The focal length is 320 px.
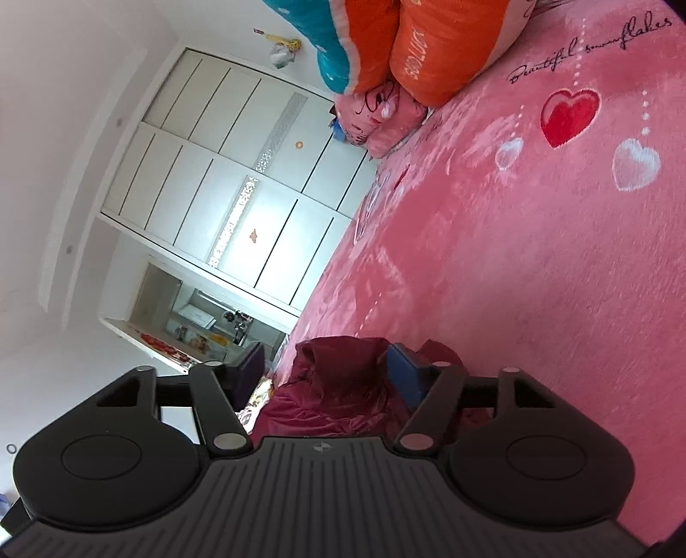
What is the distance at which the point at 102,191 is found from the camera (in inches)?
80.79

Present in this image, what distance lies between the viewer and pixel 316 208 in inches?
94.33

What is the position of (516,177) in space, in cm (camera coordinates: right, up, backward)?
(23.3, 14.0, -34.9)

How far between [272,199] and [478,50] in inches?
83.68

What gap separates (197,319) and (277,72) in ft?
8.643

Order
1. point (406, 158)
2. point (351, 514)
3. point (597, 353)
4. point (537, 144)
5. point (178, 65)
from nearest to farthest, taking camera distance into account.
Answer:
point (351, 514) < point (597, 353) < point (537, 144) < point (406, 158) < point (178, 65)

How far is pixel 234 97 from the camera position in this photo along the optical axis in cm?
215.5

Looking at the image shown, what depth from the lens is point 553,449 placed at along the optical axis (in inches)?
1.91

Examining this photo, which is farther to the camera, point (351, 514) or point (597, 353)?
point (597, 353)

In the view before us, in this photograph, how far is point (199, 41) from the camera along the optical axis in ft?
6.132

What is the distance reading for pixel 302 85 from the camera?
84.54 inches

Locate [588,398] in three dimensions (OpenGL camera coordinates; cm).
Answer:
(17.8, -8.0, -16.1)

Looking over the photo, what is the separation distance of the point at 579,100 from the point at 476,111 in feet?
1.039

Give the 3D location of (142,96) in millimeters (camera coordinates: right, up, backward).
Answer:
(-1659, 1603, -1965)

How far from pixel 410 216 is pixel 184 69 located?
265.3 centimetres

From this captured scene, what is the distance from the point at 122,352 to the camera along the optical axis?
2442 millimetres

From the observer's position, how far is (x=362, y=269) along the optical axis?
2.823ft

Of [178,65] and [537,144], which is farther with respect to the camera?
[178,65]

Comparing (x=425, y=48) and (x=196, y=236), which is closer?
(x=425, y=48)

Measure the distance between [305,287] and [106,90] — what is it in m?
2.317

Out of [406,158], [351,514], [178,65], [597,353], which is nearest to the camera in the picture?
[351,514]

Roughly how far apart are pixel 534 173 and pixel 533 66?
26.3 cm

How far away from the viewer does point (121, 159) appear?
6.793 ft
